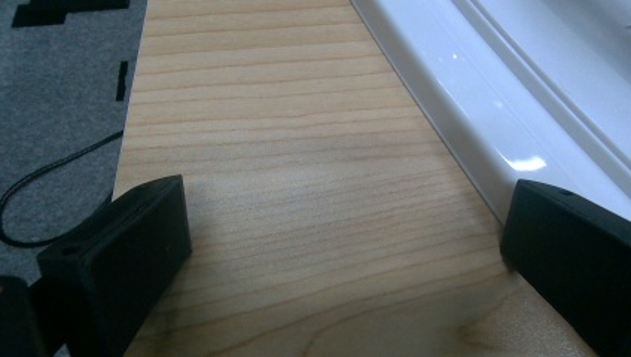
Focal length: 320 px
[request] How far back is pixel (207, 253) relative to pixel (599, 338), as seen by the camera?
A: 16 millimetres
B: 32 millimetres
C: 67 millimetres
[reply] B
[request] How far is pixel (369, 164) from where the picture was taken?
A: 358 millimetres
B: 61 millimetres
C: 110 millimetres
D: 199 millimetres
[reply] C
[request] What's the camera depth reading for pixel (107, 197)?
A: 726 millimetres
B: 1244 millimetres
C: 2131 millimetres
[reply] A
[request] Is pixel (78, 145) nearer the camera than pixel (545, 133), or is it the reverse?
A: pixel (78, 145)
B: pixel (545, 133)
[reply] B
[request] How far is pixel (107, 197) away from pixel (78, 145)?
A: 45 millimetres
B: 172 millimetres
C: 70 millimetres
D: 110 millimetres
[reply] B
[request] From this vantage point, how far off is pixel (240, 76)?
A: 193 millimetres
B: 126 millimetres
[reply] B
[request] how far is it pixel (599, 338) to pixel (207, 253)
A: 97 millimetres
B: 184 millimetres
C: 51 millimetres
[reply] A
